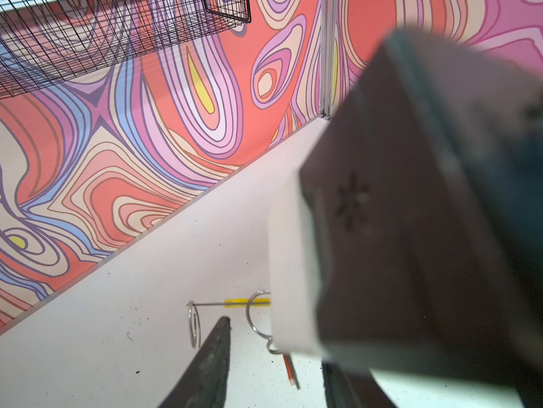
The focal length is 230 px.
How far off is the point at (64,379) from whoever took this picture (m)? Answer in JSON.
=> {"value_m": 0.415}
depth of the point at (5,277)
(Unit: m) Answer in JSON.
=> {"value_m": 0.484}
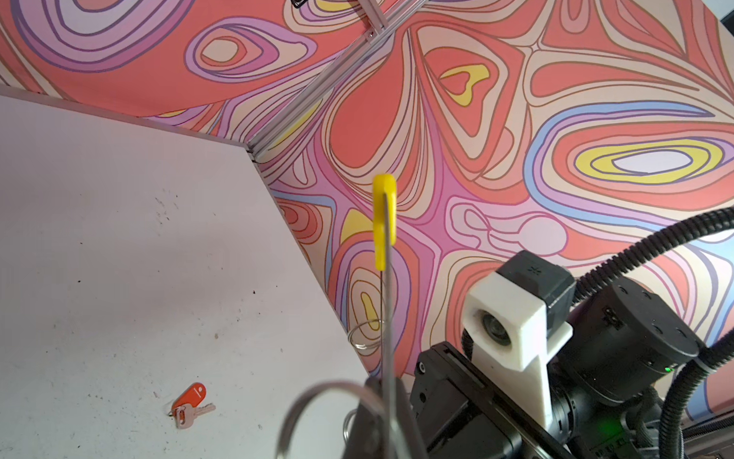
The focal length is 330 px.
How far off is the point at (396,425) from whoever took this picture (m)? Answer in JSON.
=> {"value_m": 0.076}
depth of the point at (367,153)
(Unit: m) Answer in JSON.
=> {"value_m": 0.816}
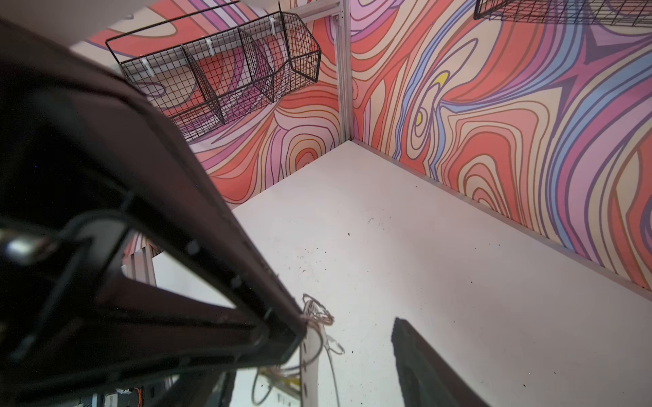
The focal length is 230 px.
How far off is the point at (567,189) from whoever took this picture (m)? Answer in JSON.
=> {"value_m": 0.428}
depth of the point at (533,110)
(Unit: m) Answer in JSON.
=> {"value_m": 0.419}
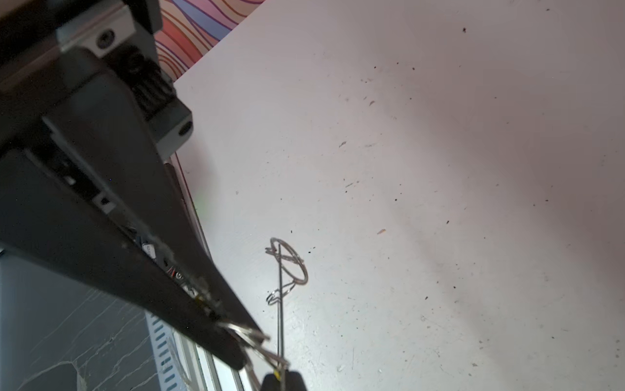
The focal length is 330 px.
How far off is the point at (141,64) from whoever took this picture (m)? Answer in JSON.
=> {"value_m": 0.114}
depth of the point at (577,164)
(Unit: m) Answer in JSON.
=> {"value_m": 0.351}
